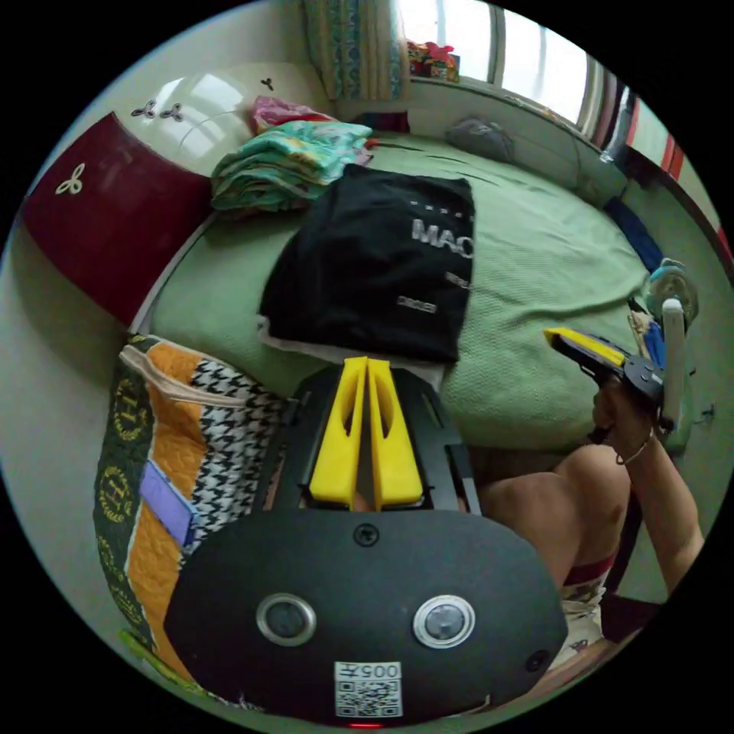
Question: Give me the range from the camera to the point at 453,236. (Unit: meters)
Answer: Looks like 0.318 m.

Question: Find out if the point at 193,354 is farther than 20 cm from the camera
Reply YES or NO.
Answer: YES.

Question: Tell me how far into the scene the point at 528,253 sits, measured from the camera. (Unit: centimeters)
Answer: Its depth is about 44.0 cm.

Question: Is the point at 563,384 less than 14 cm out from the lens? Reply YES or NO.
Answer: NO.

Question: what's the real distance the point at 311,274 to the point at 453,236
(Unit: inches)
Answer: ~10.3 in

